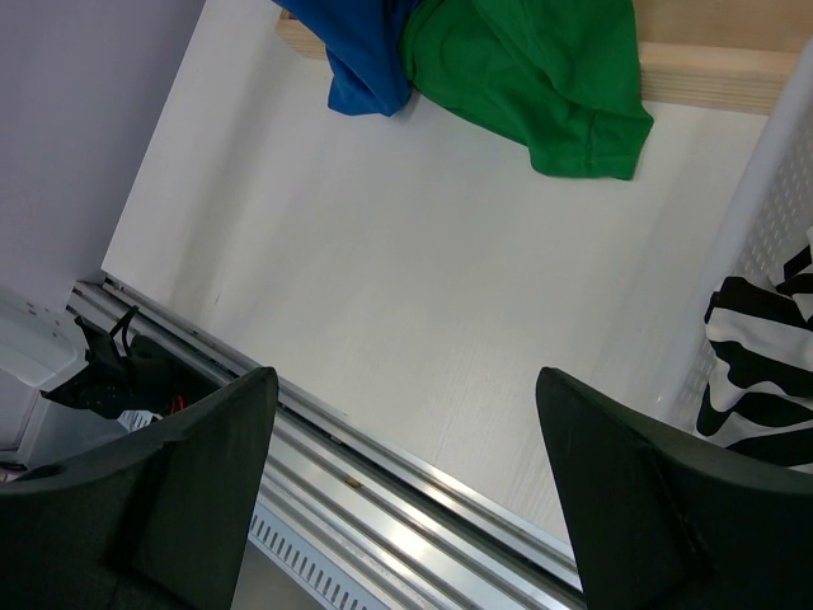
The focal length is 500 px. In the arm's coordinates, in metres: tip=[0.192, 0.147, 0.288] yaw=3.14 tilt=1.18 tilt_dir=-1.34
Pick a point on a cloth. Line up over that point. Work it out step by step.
Cloth: pixel (543, 73)
Where the gripper would land: (585, 411)
Error right in the image ≈ 0.004 m
Error up in the image ≈ 0.264 m
Image right, in the arm's axes = (cos(yaw), sin(yaw)) = (cos(3.14), sin(3.14)) = (-1.000, 0.002)
Image up, in the arm's axes = (-sin(yaw), cos(yaw)) = (-0.002, -1.000)
Move = error right × image right + error up × image up = 0.004 × (-1.000, 0.002) + 0.264 × (-0.002, -1.000) = (-0.005, -0.264) m
New position = tip + move = (0.192, 0.147) + (-0.005, -0.264) = (0.187, -0.117) m
Length of the move = √((-0.005)² + (-0.264)²) = 0.264 m
Already lined up (within 0.02 m)? 0.264 ≥ 0.02, so no
